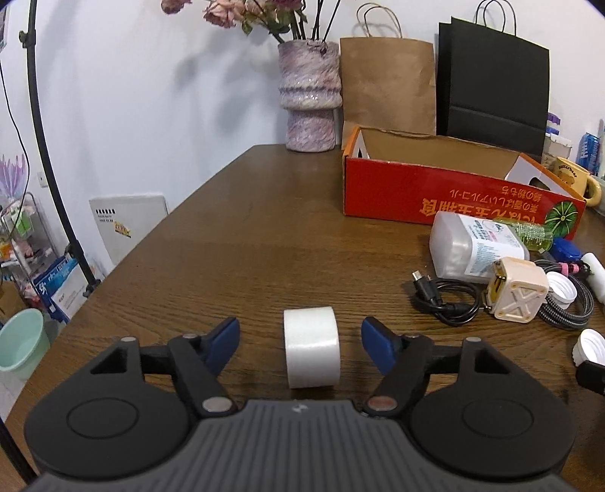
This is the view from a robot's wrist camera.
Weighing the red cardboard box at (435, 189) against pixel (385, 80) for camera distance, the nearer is the red cardboard box at (435, 189).
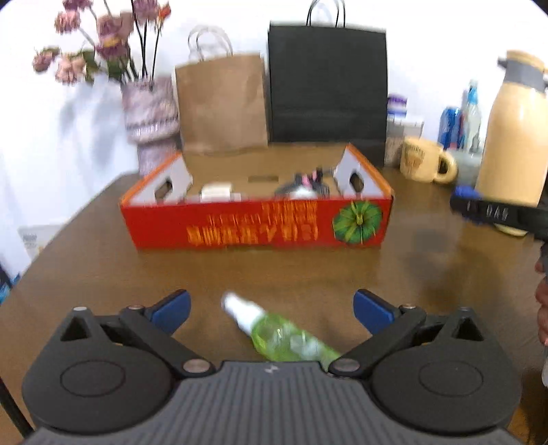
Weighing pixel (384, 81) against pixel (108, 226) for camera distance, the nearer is pixel (108, 226).
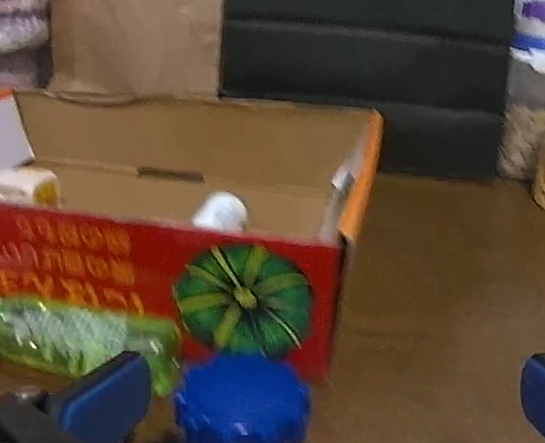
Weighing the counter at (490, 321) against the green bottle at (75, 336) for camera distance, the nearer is the green bottle.
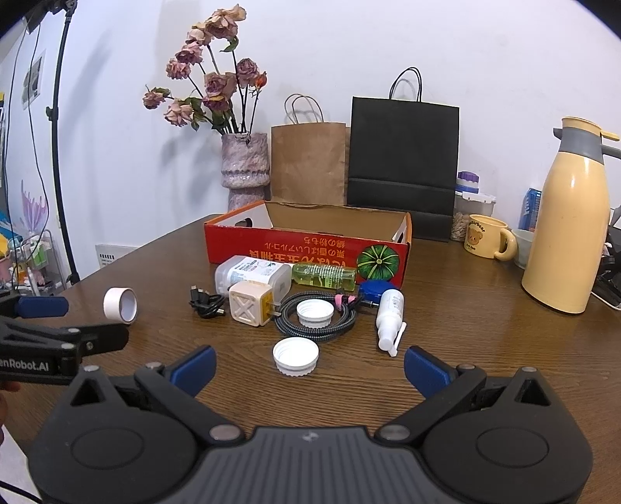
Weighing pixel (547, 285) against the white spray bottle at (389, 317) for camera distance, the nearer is the white spray bottle at (389, 317).
